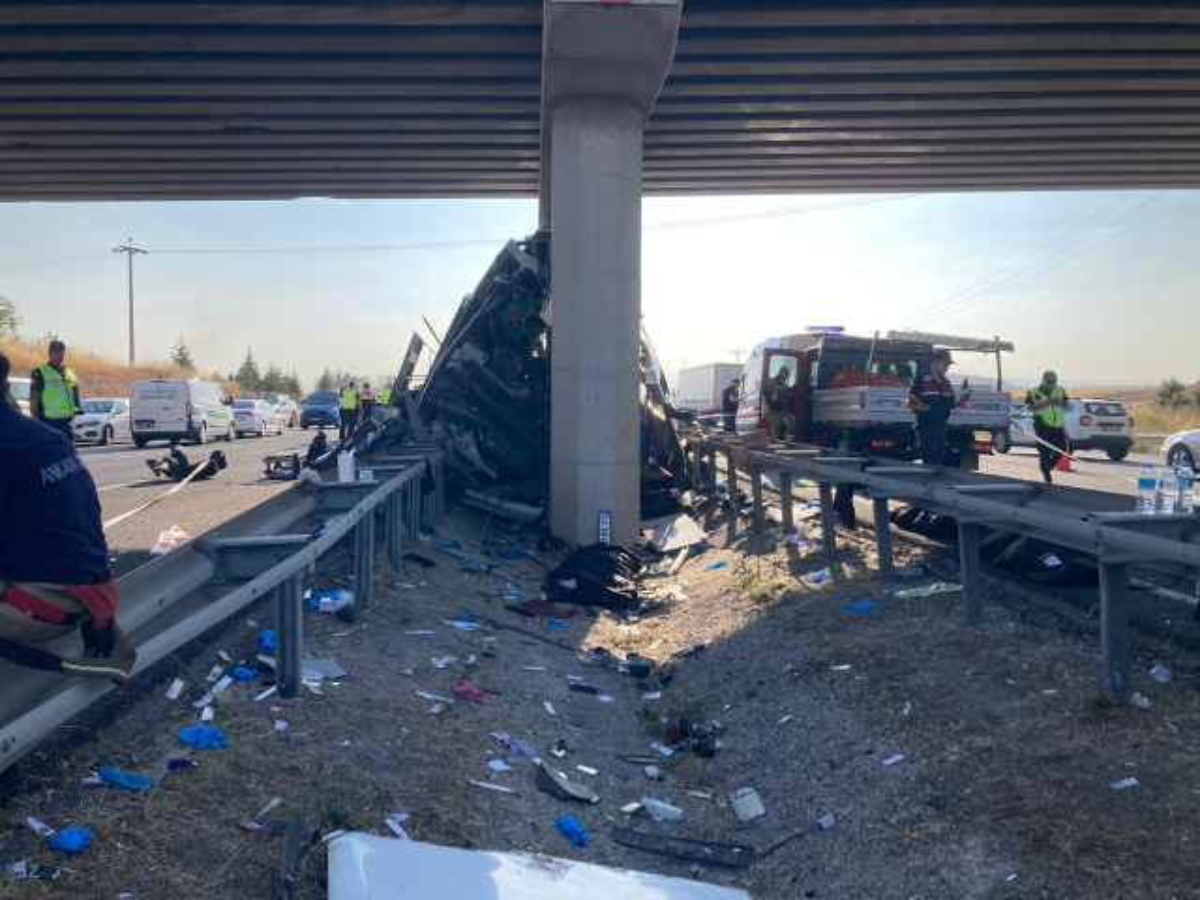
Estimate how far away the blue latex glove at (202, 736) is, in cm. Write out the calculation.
Edges: (177, 737), (226, 734)
Physical size ≈ 22.0 cm
Apparent size = √((226 - 177)² + (737 - 734)²) = 49 px
Focal length ≈ 810 px
Depth = focal length · physical size / apparent size = 810 · 22.0 / 49 = 363.7 cm
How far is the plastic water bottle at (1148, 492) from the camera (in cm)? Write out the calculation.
Edges: (1148, 464), (1146, 513)
Physical size ≈ 31.8 cm
Apparent size = √((1148 - 1146)² + (513 - 464)²) = 49 px
Depth = focal length · physical size / apparent size = 810 · 31.8 / 49 = 525.7 cm
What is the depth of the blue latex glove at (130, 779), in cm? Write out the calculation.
Edges: (98, 771), (154, 785)
Physical size ≈ 22.9 cm
Apparent size = √((154 - 98)² + (785 - 771)²) = 58 px
Depth = focal length · physical size / apparent size = 810 · 22.9 / 58 = 319.8 cm
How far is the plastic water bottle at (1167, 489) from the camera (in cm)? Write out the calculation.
Edges: (1170, 466), (1166, 513)
Physical size ≈ 30.9 cm
Apparent size = √((1170 - 1166)² + (513 - 466)²) = 47 px
Depth = focal length · physical size / apparent size = 810 · 30.9 / 47 = 532.5 cm
